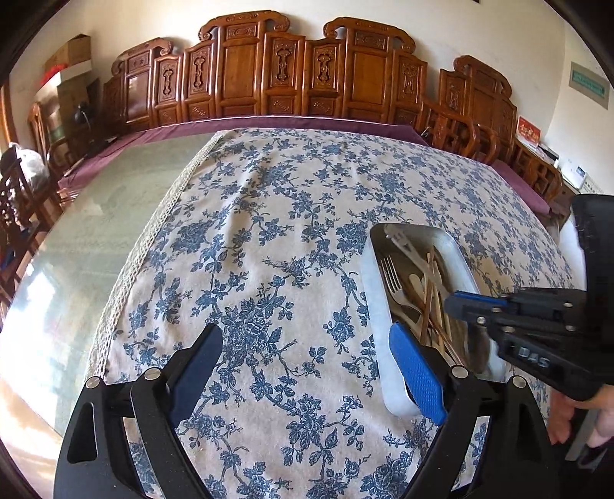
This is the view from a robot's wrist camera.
> Checking: how far is the point at (415, 247) from my camera right now?
A. 11.5 in
B. 6.4 in
A
> Checking: how far is the point at (244, 183) from my camera right now?
A. 15.4 in
B. 11.0 in
C. 21.6 in
D. 7.9 in
A
> Checking: how far is the floral tablecloth near (268, 238) from my camera right now?
A. 18.4 in
B. 27.2 in
C. 12.5 in
C
> Checking: how far is the point at (321, 375) from my camera right now?
A. 8.0 in
B. 17.5 in
A
> Checking: how far is the point at (141, 105) from my camera right now?
A. 20.2 in
B. 38.7 in
B
> Checking: how far is the point at (142, 118) from my camera right now?
A. 112.4 in
B. 67.5 in
C. 40.5 in
D. 24.3 in
C
